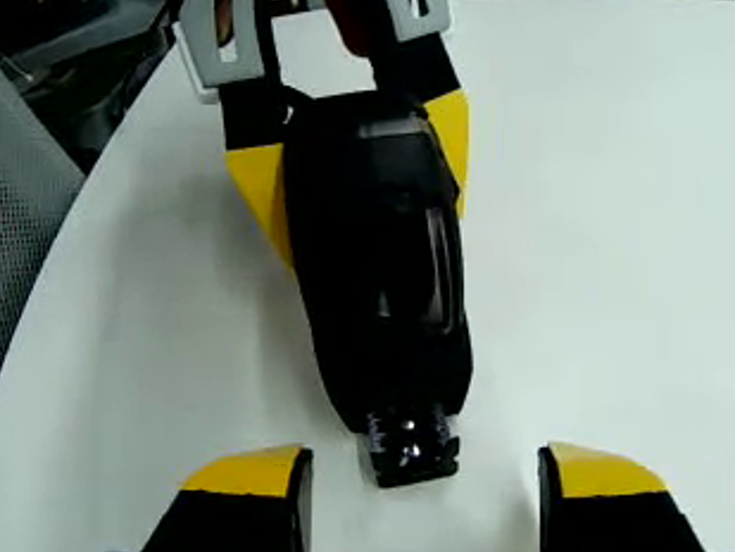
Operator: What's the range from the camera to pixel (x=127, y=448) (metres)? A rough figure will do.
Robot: 0.16 metres from the camera.
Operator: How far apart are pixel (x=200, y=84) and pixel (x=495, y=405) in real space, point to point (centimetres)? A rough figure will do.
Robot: My estimate is 14 centimetres.
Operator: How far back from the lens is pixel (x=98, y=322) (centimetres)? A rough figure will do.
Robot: Estimated at 20 centimetres.
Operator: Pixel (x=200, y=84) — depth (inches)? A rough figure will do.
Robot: Its depth is about 6 inches.
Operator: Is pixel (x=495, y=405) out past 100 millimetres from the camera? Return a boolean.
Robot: True
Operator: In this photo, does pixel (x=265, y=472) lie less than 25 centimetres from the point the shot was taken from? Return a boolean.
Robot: True
